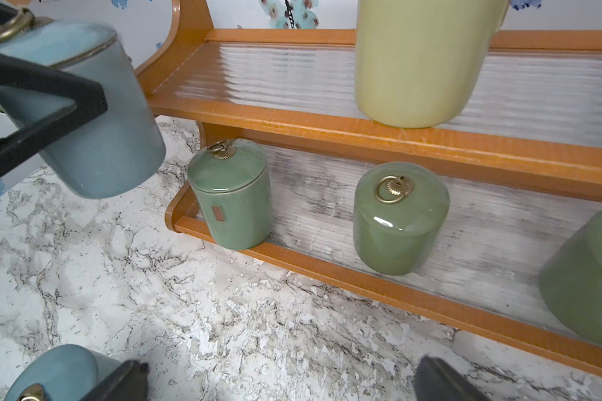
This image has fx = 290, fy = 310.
<question>If I wanted my jaws lined up with the sage green canister seen at (402, 196), how far would I slide sideways?</question>
<answer>Right: 9.9 centimetres.</answer>
<question>tcp to the sage green canister seen at (402, 196) along the approach axis, how far</question>
<answer>14.7 centimetres.</answer>
